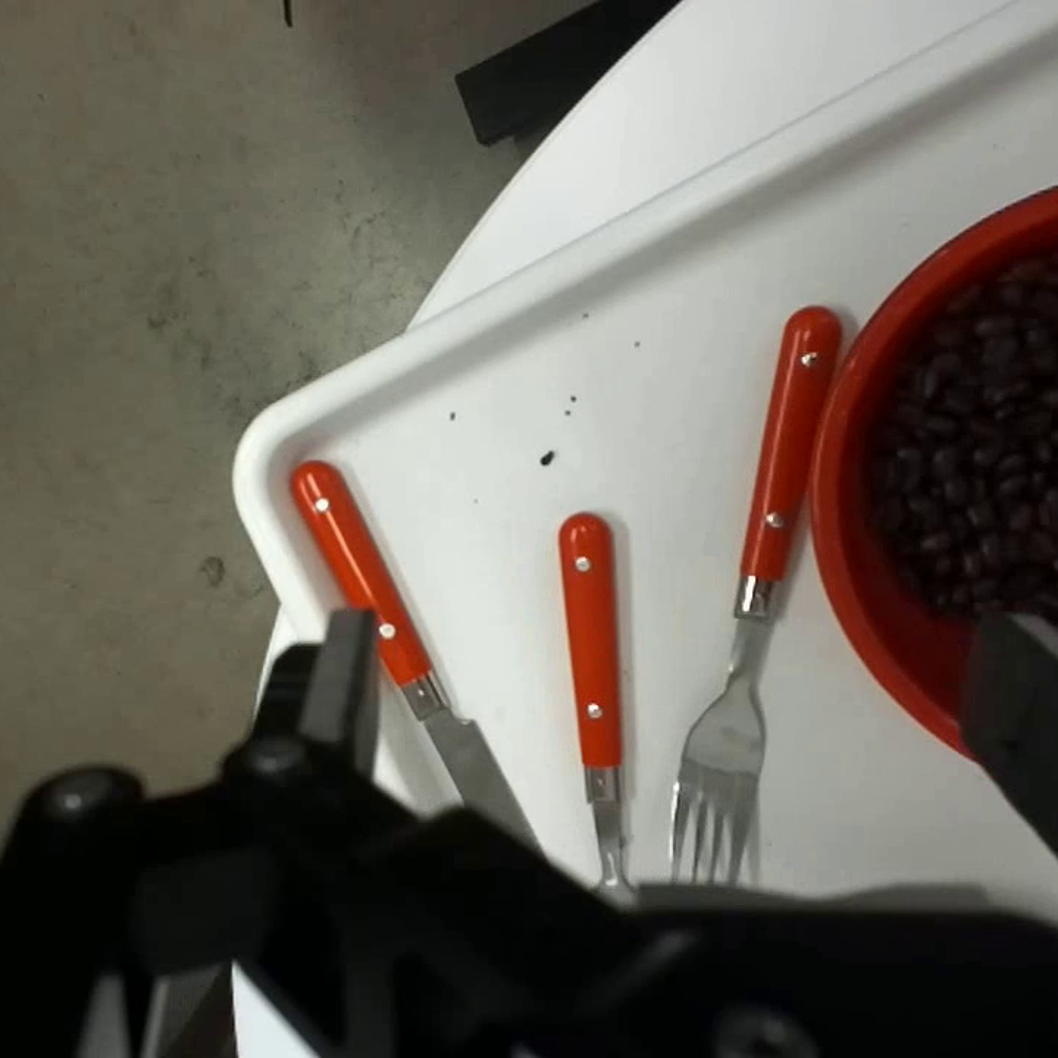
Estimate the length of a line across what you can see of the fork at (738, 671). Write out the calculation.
True span ≈ 19.4 cm
Edges: (702, 880), (801, 309)
Span in the image = √((801 - 702)² + (880 - 309)²) = 580 px
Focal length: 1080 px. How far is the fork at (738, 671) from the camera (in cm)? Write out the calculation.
Depth = focal length × true span / span in the image = 1080 × 19.4 / 580 = 36.1 cm
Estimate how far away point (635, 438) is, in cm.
36.0
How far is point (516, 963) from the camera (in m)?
0.082
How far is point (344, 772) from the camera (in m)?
0.115
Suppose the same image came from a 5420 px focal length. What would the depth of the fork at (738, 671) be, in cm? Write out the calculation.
Depth = focal length × true span / span in the image = 5420 × 19.4 / 580 = 181.3 cm
